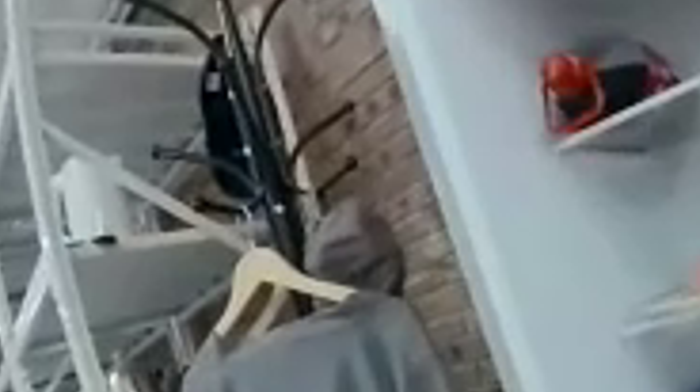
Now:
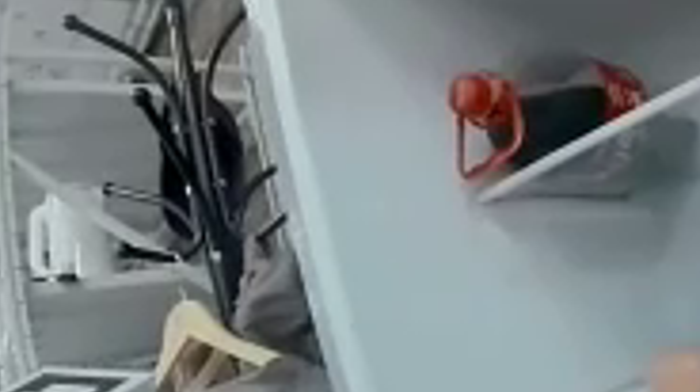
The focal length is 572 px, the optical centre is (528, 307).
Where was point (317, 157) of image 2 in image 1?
[453, 121]
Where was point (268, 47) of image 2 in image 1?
[403, 33]
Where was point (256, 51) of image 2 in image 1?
[389, 33]
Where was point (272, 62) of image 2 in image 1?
[407, 45]
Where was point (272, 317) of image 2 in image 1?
[340, 258]
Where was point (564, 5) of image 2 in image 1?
out of view
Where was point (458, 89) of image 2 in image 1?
[549, 66]
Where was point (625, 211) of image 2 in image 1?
[644, 161]
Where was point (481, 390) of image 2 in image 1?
[571, 292]
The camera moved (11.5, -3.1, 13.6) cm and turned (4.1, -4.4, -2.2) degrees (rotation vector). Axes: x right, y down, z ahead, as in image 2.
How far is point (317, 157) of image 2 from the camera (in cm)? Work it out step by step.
In image 1: (453, 121)
Lens distortion: too large to triangulate
Depth ≈ 35.2 cm
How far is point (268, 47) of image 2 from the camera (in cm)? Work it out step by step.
In image 1: (403, 33)
Lens distortion: too large to triangulate
Depth ≈ 35.6 cm
